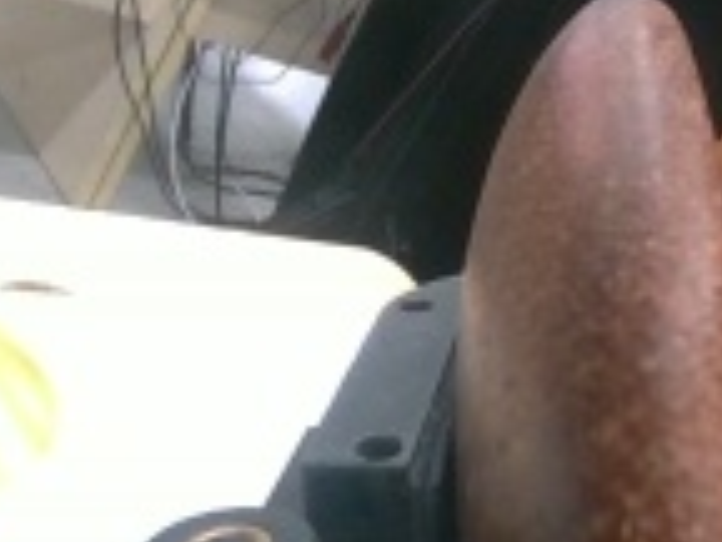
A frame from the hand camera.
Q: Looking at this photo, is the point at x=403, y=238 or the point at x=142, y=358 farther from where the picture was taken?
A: point at x=403, y=238
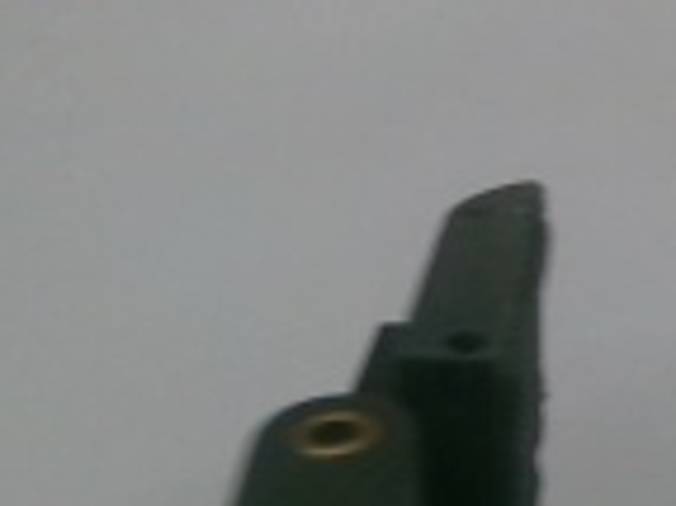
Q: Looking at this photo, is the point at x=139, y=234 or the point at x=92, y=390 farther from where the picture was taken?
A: point at x=139, y=234
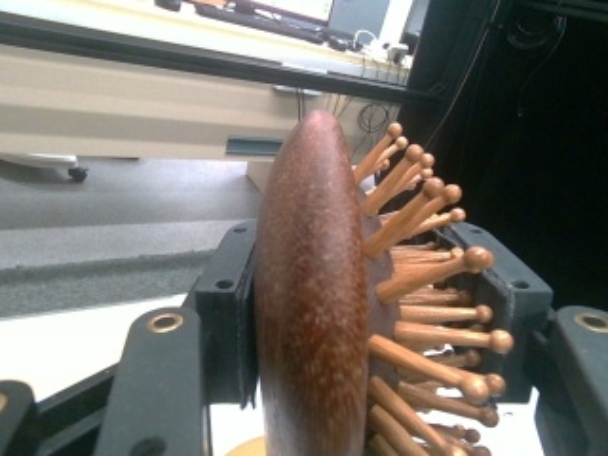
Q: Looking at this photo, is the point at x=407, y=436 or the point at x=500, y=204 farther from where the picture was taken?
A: point at x=500, y=204
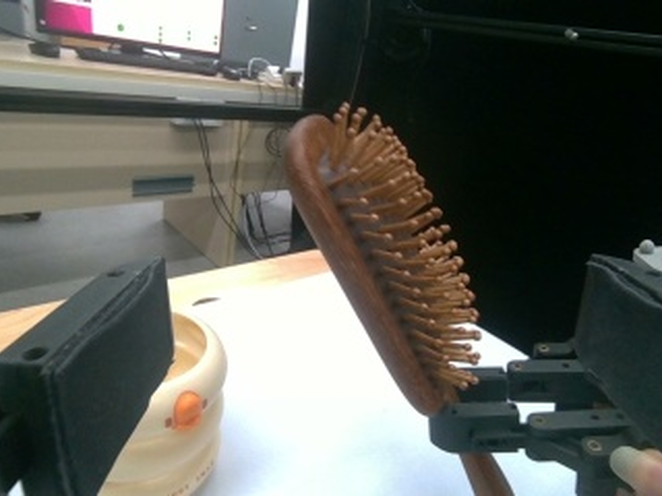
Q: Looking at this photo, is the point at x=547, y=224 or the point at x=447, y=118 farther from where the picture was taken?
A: point at x=447, y=118
